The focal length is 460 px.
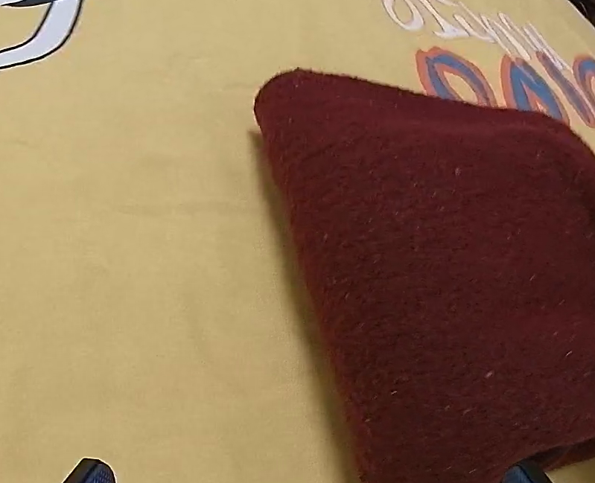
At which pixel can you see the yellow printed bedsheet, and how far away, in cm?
[77,274], 21.1 cm

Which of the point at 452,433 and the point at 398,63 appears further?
the point at 398,63

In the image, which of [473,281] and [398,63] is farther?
[398,63]

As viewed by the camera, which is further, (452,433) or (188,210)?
(188,210)

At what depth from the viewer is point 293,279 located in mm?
230

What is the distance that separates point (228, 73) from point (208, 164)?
0.088 meters

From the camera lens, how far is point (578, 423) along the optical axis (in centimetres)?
16.1

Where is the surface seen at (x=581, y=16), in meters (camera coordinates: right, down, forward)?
(0.497, -0.439, 0.638)

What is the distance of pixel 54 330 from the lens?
0.194 metres

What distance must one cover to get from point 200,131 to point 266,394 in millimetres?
163

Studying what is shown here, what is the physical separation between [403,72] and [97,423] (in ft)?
1.069

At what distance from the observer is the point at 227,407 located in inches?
7.51

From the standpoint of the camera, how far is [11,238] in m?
0.214

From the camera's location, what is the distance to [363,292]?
19.0 cm

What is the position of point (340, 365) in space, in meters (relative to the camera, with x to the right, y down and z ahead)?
(0.018, 0.052, 0.187)

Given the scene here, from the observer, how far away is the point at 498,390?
0.538 feet

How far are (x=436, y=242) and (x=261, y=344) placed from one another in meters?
0.092

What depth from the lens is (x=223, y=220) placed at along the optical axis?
24.1cm

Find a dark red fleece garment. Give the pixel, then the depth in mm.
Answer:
(459,290), 184 mm
